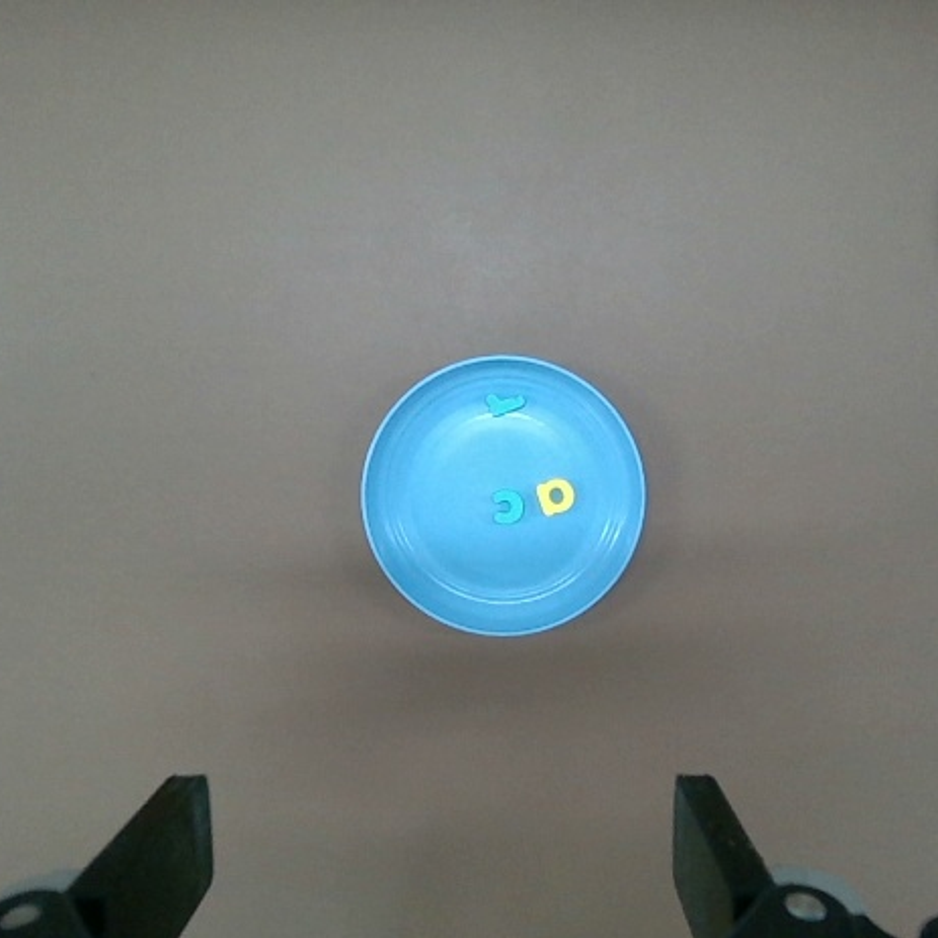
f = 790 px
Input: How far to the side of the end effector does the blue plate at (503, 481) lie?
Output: right by 0.6 in
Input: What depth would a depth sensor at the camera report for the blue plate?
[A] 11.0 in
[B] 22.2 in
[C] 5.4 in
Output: [B]
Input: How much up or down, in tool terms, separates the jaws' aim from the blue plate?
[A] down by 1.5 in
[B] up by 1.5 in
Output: [B]
